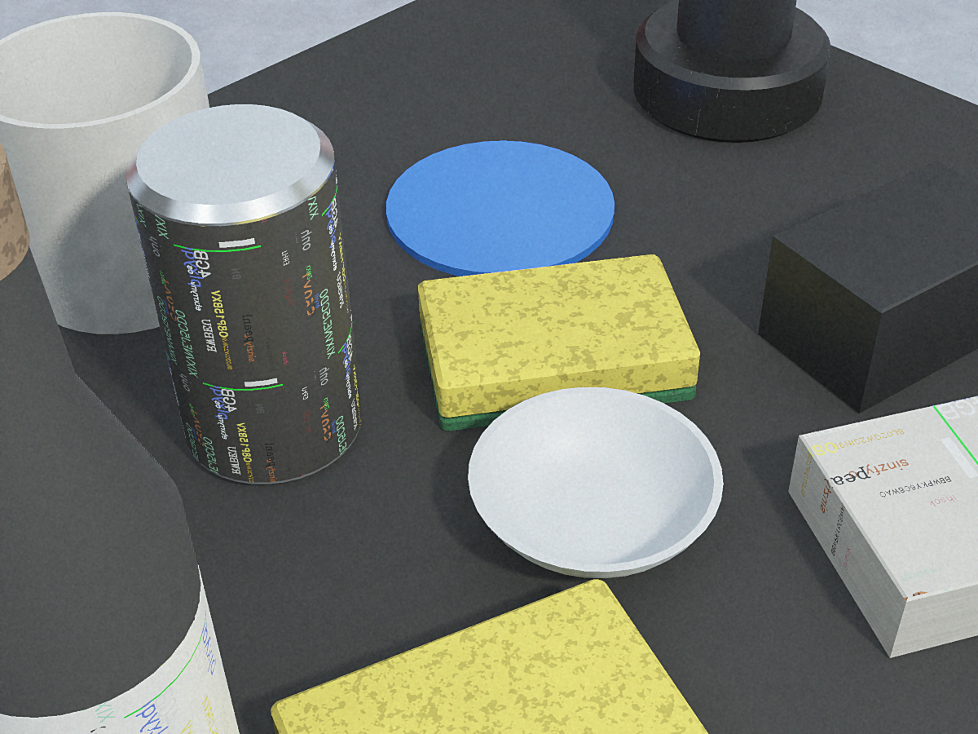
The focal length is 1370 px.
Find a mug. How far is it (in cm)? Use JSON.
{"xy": [93, 154], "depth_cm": 50.3}
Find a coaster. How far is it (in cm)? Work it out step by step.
Pixel: (500, 208)
Endpoints: (387, 218), (611, 192)
Apparent size = sqrt((611 - 387)^2 + (218 - 192)^2) = 226 px
True size: about 10.2 cm
Depth = focal length * true size / apparent size = 1370 * 10.2 / 226 = 61.8 cm
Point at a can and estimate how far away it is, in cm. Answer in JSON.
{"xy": [250, 289], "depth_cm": 43.1}
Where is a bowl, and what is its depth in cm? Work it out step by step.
Pixel: (595, 481)
Endpoints: (469, 482), (722, 482)
Apparent size = 722 - 469 = 253 px
True size: about 8.5 cm
Depth = focal length * true size / apparent size = 1370 * 8.5 / 253 = 46.0 cm
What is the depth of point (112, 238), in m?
0.528
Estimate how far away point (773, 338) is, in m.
0.543
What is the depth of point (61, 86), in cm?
57.2
